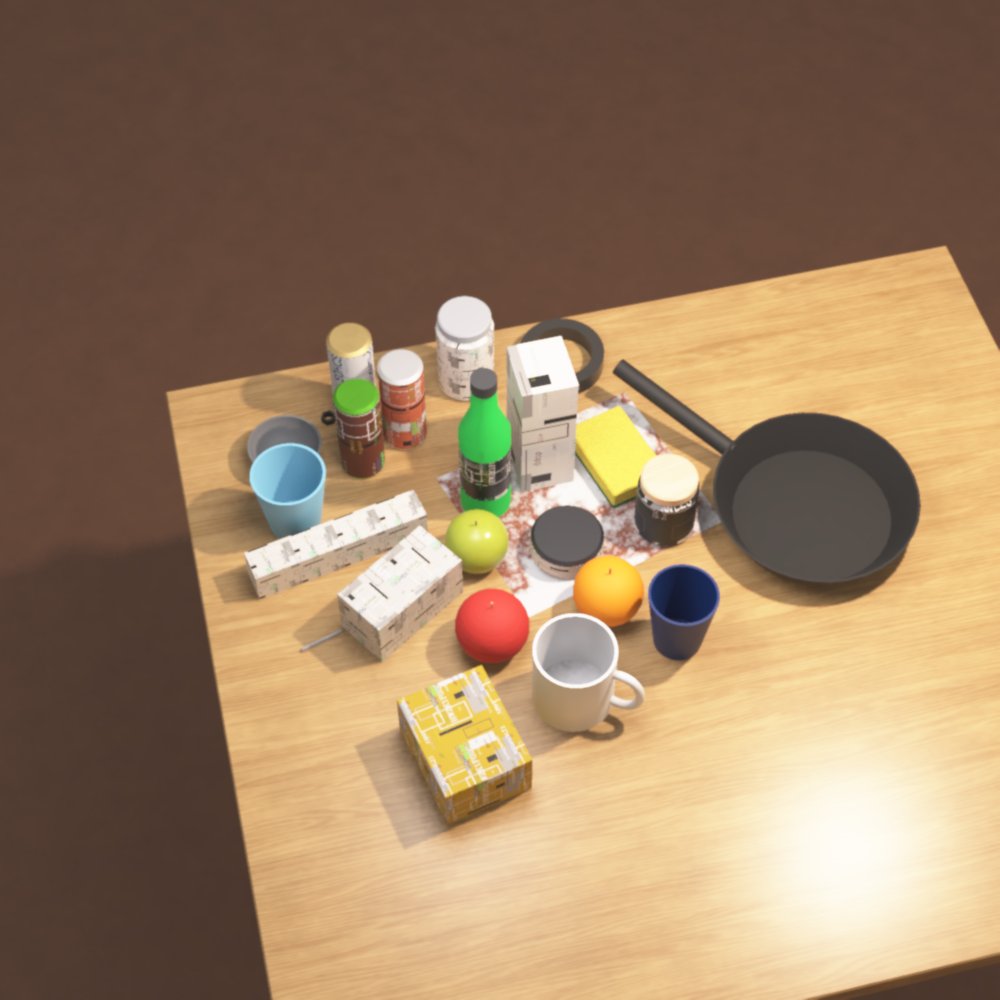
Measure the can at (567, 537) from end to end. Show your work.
Physical size ≈ 8.8 cm
Edge pixels: (567, 505), (567, 578)
Size in the image = 578 − 505 = 73 px
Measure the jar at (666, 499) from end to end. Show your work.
Physical size ≈ 11.0 cm
Edge pixels: (662, 545), (671, 454)
Size in the image = √((671 − 662)² + (545 − 454)²) = 91 px
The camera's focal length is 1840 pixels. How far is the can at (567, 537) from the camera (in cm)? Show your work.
Depth = focal length × physical size ÷ size in the image = 1840 × 8.8 ÷ 73 = 221.8 cm
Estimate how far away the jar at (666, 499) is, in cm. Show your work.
Depth = focal length × physical size ÷ size in the image = 1840 × 11.0 ÷ 91 = 222.4 cm
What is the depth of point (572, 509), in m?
2.133
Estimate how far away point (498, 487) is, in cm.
211.8
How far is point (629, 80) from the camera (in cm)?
381.0
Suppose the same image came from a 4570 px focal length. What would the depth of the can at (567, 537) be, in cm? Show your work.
Depth = focal length × physical size ÷ size in the image = 4570 × 8.8 ÷ 73 = 550.9 cm
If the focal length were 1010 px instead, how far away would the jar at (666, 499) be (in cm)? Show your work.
Depth = focal length × physical size ÷ size in the image = 1010 × 11.0 ÷ 91 = 122.1 cm
